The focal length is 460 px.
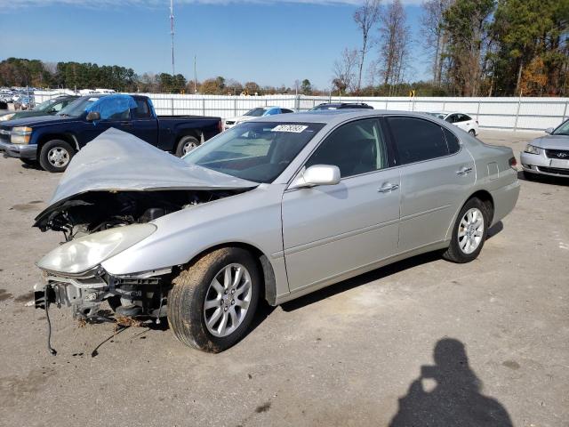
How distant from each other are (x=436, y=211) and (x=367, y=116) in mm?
1173

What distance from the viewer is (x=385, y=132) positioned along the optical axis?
4234mm

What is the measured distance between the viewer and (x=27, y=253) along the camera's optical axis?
17.2 feet

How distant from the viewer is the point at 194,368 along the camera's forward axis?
10.0ft

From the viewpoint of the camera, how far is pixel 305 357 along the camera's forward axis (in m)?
3.21

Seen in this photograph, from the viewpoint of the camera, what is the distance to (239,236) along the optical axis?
10.3 feet

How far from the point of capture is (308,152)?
367 cm

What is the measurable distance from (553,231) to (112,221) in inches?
235

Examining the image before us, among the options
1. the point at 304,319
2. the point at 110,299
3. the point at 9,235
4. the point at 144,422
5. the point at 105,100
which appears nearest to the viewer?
the point at 144,422

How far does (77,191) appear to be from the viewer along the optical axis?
300 cm

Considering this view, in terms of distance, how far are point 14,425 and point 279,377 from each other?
153cm

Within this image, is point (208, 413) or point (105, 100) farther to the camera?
point (105, 100)

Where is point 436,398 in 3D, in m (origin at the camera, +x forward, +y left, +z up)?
(2.77, -0.92, -1.12)

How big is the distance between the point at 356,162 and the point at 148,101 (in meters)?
9.16

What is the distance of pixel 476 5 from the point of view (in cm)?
4384

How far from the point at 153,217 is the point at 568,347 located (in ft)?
10.3

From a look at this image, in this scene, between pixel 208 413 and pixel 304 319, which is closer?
pixel 208 413

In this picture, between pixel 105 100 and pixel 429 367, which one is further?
pixel 105 100

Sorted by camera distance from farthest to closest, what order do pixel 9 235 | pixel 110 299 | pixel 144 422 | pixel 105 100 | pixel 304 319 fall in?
pixel 105 100, pixel 9 235, pixel 304 319, pixel 110 299, pixel 144 422

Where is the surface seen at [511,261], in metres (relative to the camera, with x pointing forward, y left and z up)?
(5.21, -2.59, -0.55)

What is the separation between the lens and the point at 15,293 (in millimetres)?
4211

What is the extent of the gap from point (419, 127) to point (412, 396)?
2.70 meters

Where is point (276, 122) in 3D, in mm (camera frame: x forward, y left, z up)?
(4332, 80, 863)
